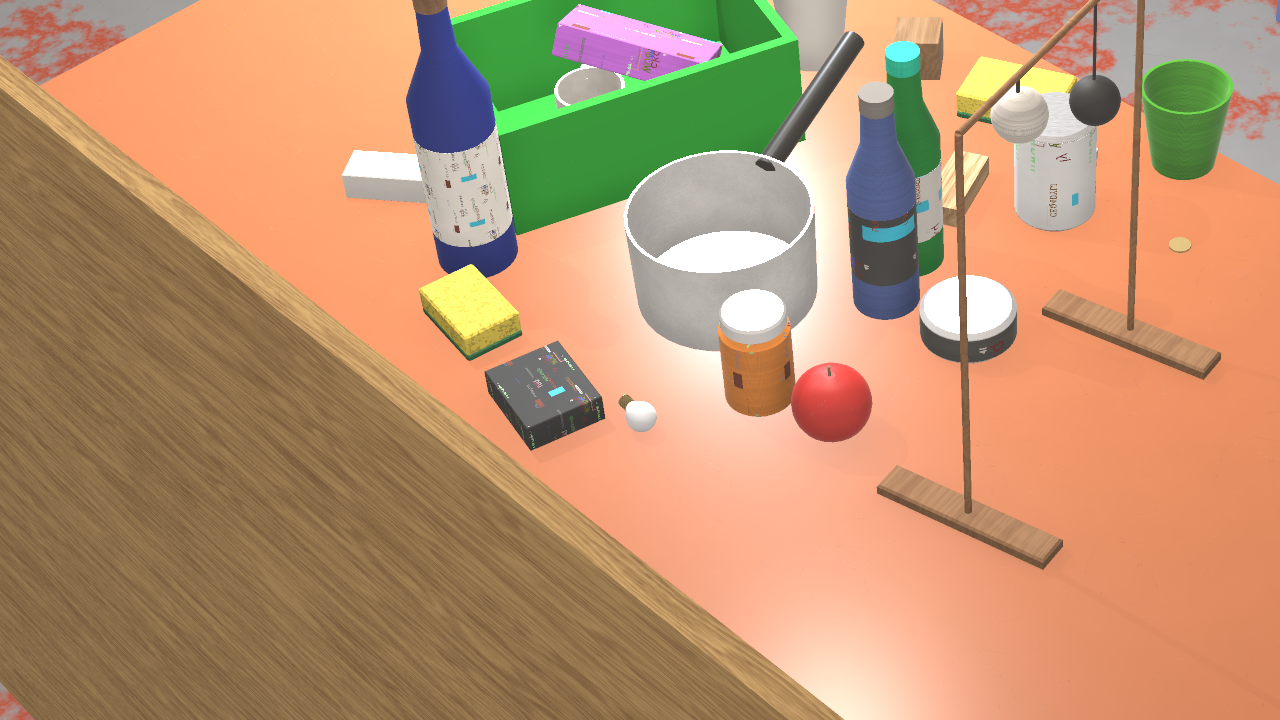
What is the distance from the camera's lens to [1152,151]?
2.410 metres

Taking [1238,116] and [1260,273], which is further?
[1238,116]

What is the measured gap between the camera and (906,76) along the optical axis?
7.267ft

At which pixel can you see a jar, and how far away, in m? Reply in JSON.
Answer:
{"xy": [756, 353], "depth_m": 2.178}

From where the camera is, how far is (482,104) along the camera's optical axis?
229.6 cm

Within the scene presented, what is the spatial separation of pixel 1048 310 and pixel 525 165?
0.501 meters

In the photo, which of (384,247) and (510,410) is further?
(384,247)

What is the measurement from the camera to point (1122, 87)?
11.632 ft

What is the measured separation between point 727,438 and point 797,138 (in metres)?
0.314

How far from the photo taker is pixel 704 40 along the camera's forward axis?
251.2 cm

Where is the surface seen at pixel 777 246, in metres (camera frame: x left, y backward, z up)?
(-0.127, -2.394, 0.105)

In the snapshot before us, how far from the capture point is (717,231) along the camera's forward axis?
7.933ft

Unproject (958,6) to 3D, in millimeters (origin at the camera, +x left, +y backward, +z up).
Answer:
(-458, -3723, 509)

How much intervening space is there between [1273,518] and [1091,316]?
0.271 meters

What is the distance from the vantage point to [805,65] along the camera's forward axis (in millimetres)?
2588

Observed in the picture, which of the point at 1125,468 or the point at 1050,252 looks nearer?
the point at 1125,468

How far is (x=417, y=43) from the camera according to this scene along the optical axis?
270.0cm

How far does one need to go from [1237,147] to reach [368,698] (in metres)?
1.921
